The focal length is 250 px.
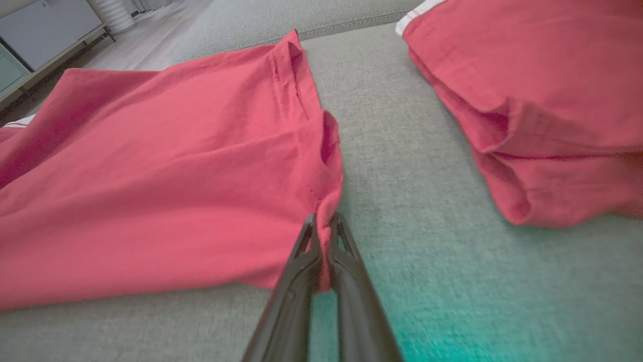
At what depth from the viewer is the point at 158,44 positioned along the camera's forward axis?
178.7 cm

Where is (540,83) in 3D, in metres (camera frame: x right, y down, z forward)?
(0.092, -0.050, 0.100)

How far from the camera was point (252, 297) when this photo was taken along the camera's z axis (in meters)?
0.099

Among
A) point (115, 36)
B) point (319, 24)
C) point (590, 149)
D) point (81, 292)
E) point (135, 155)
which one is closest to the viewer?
point (590, 149)

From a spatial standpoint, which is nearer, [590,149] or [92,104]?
[590,149]

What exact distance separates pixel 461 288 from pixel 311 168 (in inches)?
2.92

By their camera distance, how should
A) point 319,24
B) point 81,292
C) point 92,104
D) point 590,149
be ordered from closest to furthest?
1. point 590,149
2. point 81,292
3. point 92,104
4. point 319,24

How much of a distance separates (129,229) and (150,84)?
16.8cm

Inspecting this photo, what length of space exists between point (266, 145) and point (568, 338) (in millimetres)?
142

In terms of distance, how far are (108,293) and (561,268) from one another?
186 mm

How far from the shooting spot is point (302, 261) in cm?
7.8

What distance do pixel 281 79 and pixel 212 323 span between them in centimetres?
16.5

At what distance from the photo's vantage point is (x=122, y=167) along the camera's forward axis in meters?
0.155

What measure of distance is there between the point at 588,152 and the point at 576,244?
3.4 centimetres

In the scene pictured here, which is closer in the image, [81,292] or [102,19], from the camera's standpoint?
[81,292]

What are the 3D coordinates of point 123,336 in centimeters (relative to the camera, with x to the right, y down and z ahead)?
(-8.3, 5.7, 10.0)

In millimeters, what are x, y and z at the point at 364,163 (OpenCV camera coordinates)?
(22, -19, 129)

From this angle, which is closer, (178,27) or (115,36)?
(178,27)

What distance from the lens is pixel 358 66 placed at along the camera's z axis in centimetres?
19.2

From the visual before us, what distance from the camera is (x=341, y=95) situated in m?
0.169

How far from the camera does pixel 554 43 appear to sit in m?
0.106

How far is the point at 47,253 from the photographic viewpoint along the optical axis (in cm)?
12.2

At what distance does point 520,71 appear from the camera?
108 mm
